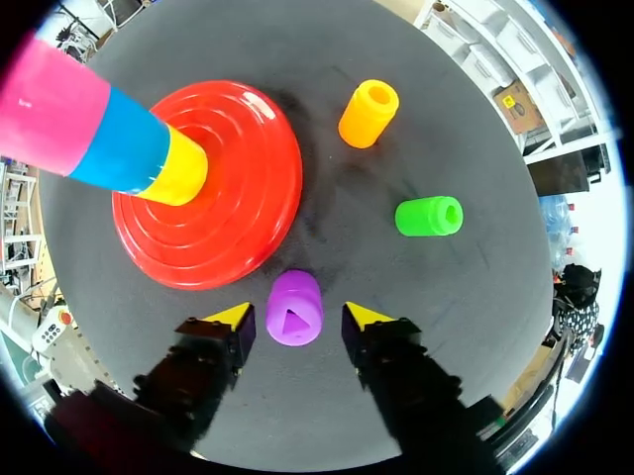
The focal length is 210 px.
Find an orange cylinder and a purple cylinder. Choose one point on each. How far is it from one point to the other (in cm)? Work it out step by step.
Orange cylinder: at (372, 104), depth ~ 9.9 cm
Purple cylinder: at (293, 307), depth ~ 10.2 cm
Gap in the image plane ~ 11.9 cm
Depth gap = 10.2 - 9.9 = 0.3 cm
Distance = sqrt(gap in the image plane**2 + depth gap**2) = sqrt(11.9**2 + 0.3**2) = 11.9 cm
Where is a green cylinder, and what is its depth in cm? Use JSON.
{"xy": [434, 215], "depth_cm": 10.3}
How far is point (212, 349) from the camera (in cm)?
6.6
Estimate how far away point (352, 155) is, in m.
0.149
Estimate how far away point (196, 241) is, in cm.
12.7
